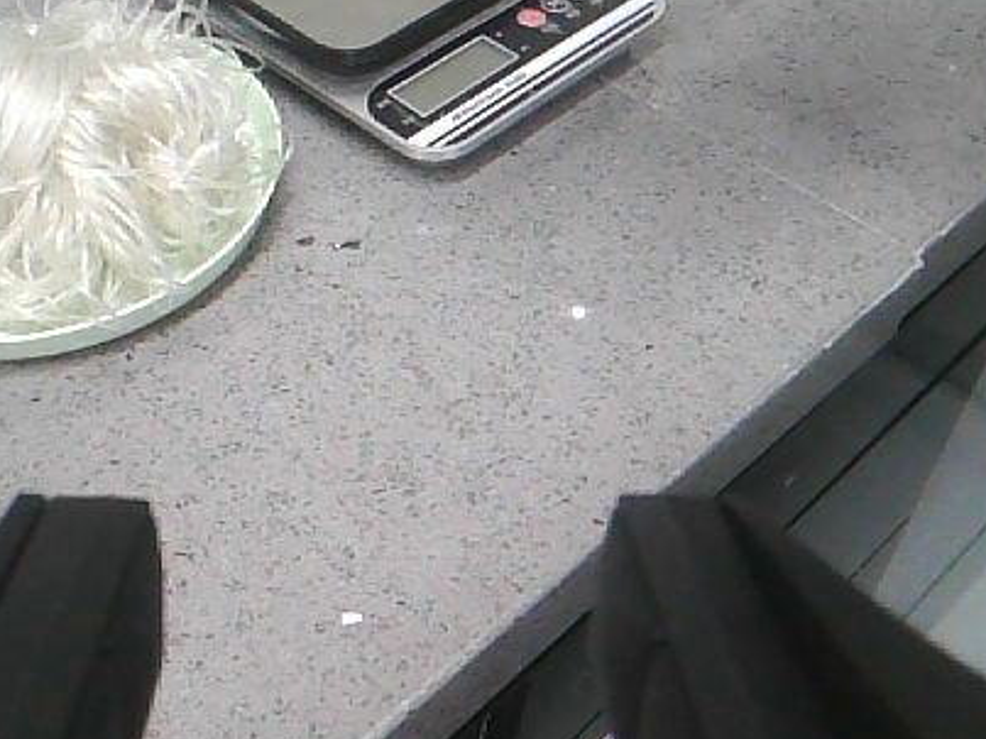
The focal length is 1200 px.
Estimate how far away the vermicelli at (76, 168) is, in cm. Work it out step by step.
Real size: about 10.1 cm
Opposite edges: (28, 21), (122, 310)
Size in the image = sqrt((122 - 28)^2 + (310 - 21)^2) = 304 px
Distance from the camera = focal length * real size / size in the image = 1200 * 10.1 / 304 = 39.9 cm
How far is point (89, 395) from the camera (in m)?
0.40
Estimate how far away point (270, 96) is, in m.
0.51
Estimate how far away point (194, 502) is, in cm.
36.7
